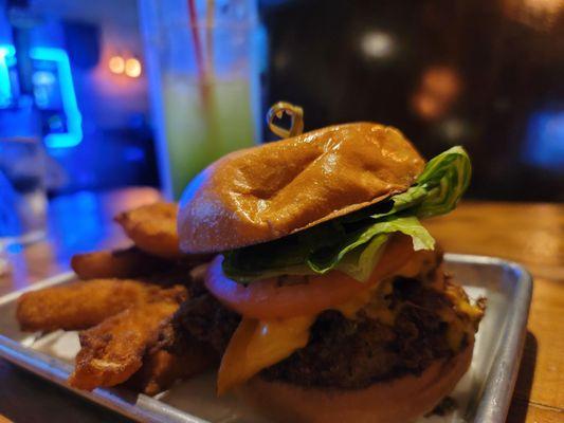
What's the depth to the tomato slice (cm)? Answer in a sentence.
The tomato slice is at a depth of 28cm.
At what distance from the camera does the melted cheddar cheese appear (cm)? Answer in a sentence.
The camera sees the melted cheddar cheese at a depth of 28cm.
Roughly how far is the sesame-free bun crust at pixel 294,184 from the beef patty at pixel 345,338 in the actual scene (cm)? Answer in a sentence.
As the crow flies, the sesame-free bun crust at pixel 294,184 to the beef patty at pixel 345,338 is 7cm.
how far is the spot at 241,353 from the tomato slice at pixel 301,294 in real life
Give it in cm. Answer in a sentence.
The vector from the tomato slice at pixel 301,294 to the spot at 241,353 has a length of 4cm.
